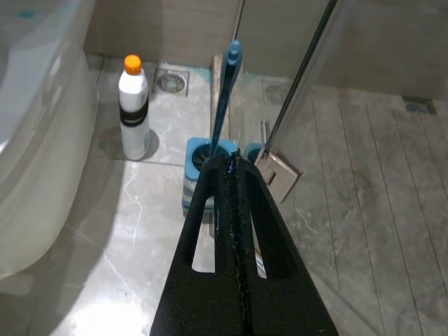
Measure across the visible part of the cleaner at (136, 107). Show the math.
True size ≈ 6.2 cm
Opposite edges: (119, 107), (148, 107)
Size in the image = 148 - 119 = 29 px
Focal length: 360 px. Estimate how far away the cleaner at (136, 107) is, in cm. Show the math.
Distance = focal length × true size / size in the image = 360 × 6.2 / 29 = 77.0 cm
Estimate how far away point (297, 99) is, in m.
0.441
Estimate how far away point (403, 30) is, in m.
0.333
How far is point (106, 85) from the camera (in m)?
0.981
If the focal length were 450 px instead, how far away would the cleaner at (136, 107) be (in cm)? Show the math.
Distance = focal length × true size / size in the image = 450 × 6.2 / 29 = 96.2 cm
